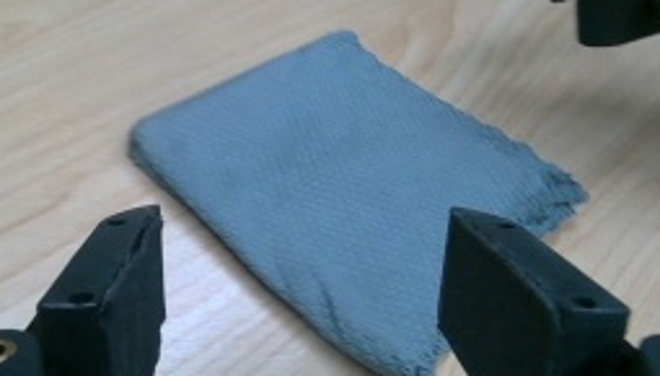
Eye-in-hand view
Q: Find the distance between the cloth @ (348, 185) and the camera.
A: 7.7 inches
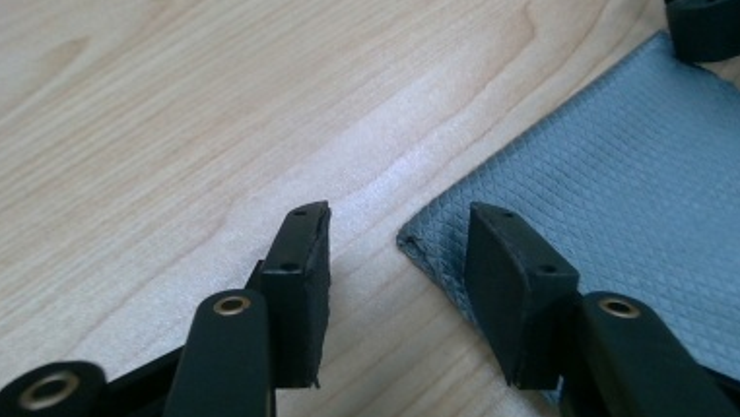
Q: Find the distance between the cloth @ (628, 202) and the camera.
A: 4.1 inches
